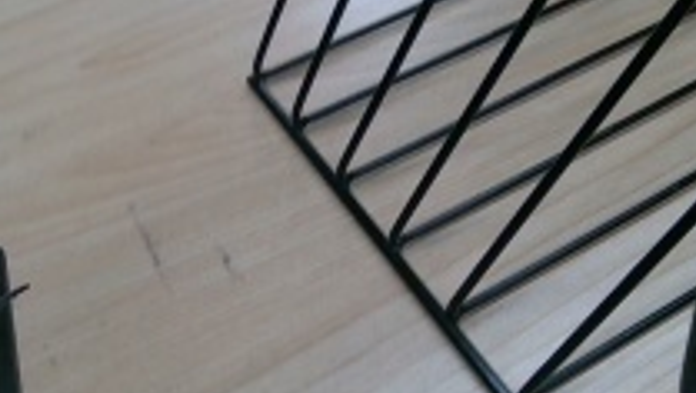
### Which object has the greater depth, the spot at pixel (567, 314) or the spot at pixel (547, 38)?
The spot at pixel (547, 38).

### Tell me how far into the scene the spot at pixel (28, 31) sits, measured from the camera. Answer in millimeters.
309 millimeters.

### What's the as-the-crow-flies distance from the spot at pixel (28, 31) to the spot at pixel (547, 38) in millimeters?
221 millimeters.

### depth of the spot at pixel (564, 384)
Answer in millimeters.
218 millimeters.

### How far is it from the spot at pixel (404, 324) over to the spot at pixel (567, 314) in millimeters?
51 millimeters.

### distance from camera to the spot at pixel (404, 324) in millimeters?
228 millimeters.

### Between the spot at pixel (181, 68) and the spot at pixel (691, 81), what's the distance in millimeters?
199 millimeters.

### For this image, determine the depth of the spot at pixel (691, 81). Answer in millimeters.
293 millimeters.

